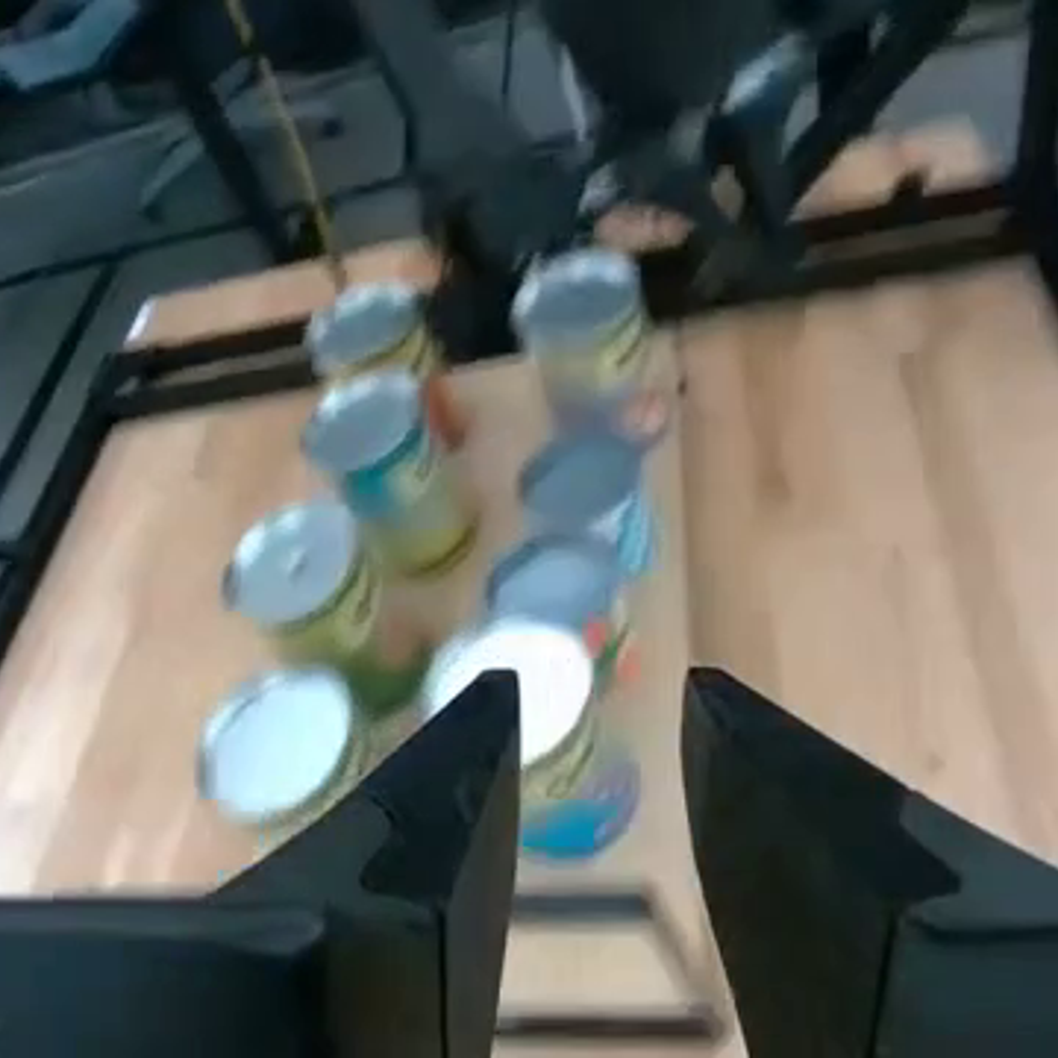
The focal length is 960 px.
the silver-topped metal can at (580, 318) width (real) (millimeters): 63
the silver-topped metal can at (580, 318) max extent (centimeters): 10.3
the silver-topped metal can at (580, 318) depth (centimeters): 49.0
